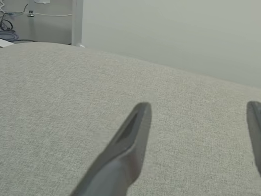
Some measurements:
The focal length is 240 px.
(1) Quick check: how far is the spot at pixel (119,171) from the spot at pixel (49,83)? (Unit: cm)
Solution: 32.1 centimeters
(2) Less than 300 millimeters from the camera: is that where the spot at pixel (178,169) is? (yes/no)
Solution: yes
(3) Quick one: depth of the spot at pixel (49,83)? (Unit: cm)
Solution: 37.6 centimeters
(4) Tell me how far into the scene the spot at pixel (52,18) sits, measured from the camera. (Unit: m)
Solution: 1.683 meters
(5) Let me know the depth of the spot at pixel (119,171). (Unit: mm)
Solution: 77 millimeters
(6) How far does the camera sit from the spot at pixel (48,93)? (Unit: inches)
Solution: 14.0 inches
